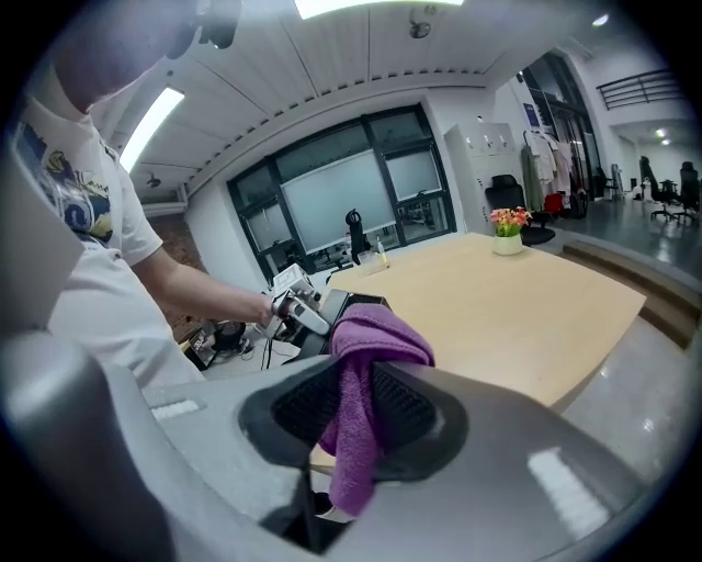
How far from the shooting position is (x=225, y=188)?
2208 millimetres

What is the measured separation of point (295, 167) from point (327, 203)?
820 mm

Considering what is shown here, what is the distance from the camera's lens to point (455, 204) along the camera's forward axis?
2080 millimetres

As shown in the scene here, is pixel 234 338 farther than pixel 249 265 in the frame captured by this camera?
No

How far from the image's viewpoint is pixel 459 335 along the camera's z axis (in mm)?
328

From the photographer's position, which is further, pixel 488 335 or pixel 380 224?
pixel 380 224

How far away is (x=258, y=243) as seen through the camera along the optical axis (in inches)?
105.48

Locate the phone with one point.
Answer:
(349, 304)

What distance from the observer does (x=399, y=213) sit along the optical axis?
2423mm

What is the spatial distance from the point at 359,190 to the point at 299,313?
248.4 centimetres

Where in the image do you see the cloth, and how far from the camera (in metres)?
(357,384), 0.097 metres

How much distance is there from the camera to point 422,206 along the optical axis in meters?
2.411

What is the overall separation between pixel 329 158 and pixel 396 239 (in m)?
1.661

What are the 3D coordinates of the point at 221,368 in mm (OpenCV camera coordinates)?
(-1675, 1110, 1597)

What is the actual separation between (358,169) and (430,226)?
4.742 ft

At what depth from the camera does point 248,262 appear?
2.489 m

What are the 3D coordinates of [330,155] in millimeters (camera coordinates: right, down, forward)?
(-385, -1899, 2210)

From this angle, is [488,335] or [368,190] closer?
[488,335]

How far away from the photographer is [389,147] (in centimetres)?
208.3
